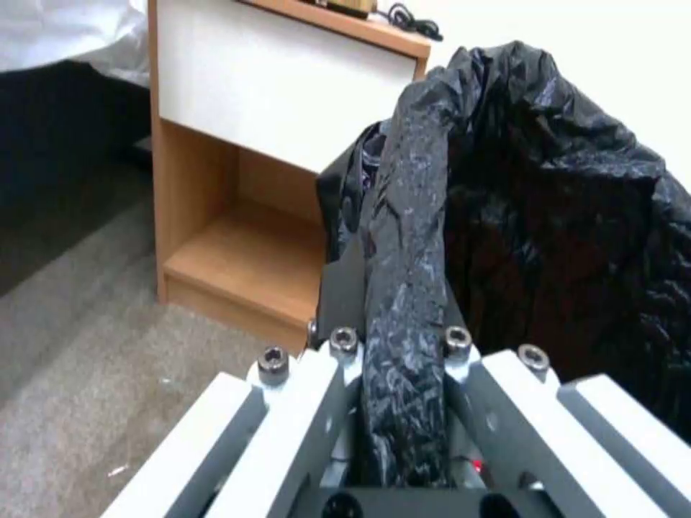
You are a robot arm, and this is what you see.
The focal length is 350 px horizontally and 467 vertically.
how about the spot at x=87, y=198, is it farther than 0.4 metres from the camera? Yep
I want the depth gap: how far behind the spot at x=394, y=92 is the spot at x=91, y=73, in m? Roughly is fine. About 0.08 metres
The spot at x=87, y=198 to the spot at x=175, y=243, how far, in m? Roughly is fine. About 0.36 metres
